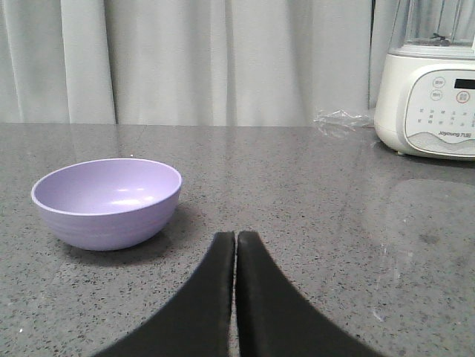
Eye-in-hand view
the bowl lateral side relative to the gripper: left
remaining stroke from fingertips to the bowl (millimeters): 257
